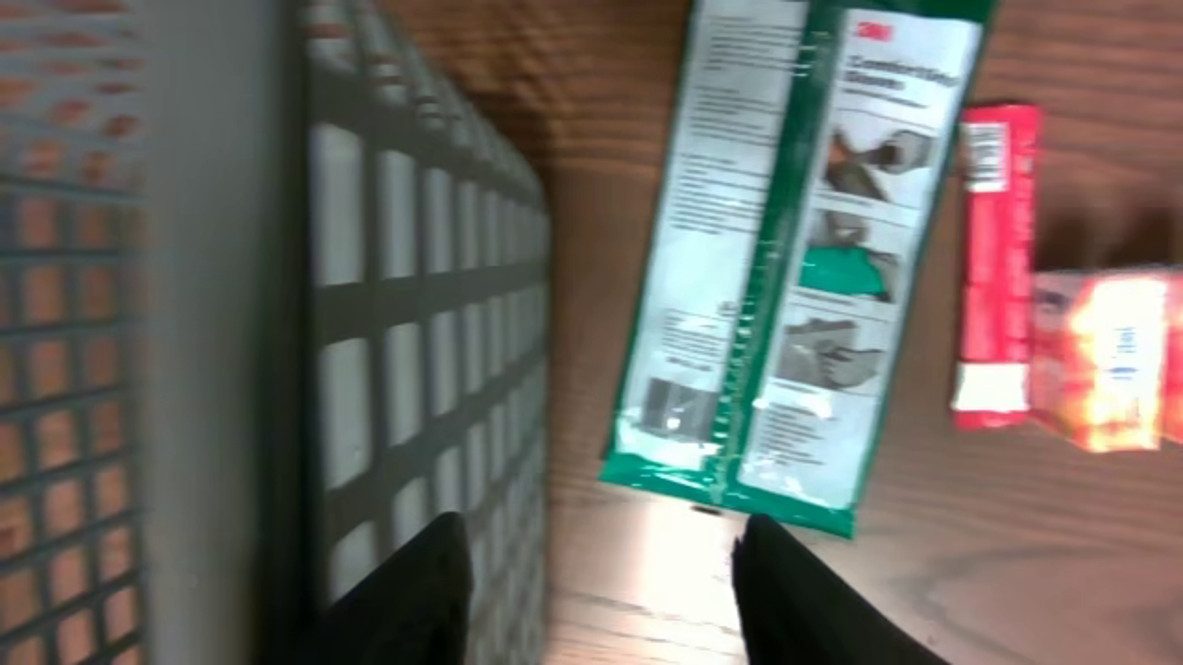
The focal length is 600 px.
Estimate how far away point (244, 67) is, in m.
0.077
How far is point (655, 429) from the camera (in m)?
0.324
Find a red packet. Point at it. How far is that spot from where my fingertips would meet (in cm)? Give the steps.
Where the fingertips would meet: at (590, 545), depth ≈ 9.5 cm
Red packet: at (1000, 128), depth ≈ 28.0 cm
Ahead = object depth − fingertip depth = 28.0 − 9.5 = 18.5 cm
Right of the fingertips ≈ 19.2 cm
Down from the fingertips ≈ -13.1 cm
Total distance = √(ahead² + right² + down²) = √(18.5² + 19.2² + (-13.1)²) = 29.7 cm
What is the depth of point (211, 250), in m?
0.077
